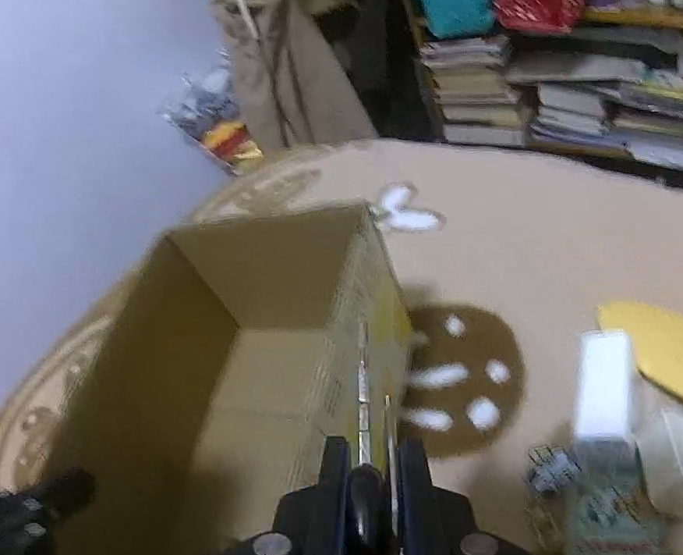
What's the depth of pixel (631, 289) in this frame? 28.5 centimeters
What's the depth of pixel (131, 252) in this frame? 125.3 centimeters
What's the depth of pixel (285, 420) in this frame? 29.8 centimeters
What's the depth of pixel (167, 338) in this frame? 29.1 centimeters
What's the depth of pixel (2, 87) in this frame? 89.9 centimeters
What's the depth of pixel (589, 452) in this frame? 19.3 centimeters
